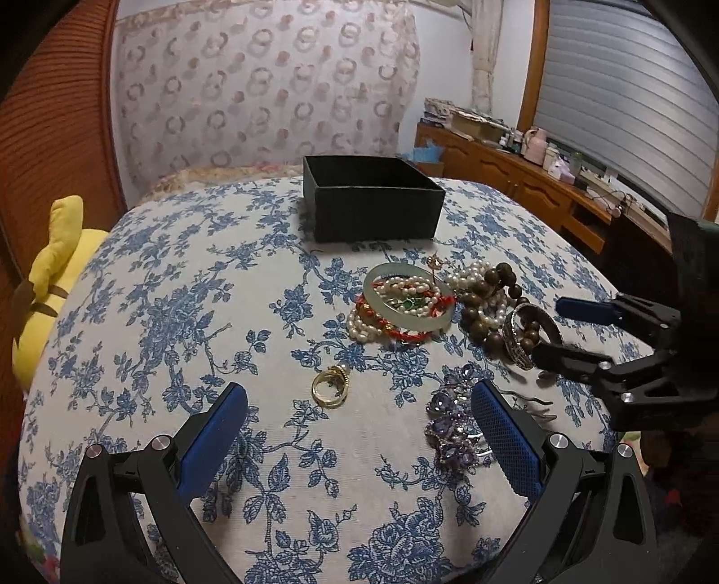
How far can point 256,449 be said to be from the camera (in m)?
0.118

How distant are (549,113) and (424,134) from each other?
1.062 metres

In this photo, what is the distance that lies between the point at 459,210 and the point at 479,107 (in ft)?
6.673

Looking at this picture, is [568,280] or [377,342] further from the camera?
[568,280]

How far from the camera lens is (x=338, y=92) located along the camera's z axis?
63.40 inches

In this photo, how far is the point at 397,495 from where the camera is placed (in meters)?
0.109

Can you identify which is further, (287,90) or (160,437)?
(287,90)

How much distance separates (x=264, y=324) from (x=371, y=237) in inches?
5.52

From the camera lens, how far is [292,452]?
12.0 centimetres

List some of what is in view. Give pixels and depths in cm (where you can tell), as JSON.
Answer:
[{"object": "wooden sideboard", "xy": [539, 189], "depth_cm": 113.5}, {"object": "open black box", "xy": [372, 197], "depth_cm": 23.4}, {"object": "gold ring", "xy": [331, 388]}, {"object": "jade bangle", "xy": [417, 321]}, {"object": "purple hair comb", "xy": [449, 422], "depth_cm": 12.9}, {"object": "yellow plush toy", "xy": [49, 279]}]

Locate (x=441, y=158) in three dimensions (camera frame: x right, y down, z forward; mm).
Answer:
(622, -1104, 1803)

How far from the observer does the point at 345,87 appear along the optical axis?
1594 millimetres

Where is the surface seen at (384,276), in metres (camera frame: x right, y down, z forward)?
(0.020, -0.023, 0.221)

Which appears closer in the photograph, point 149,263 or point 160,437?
point 160,437

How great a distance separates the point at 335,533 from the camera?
0.092 metres

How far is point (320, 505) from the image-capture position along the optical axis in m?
0.102

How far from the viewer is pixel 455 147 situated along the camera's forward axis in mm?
1648

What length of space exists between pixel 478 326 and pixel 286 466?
0.152 m
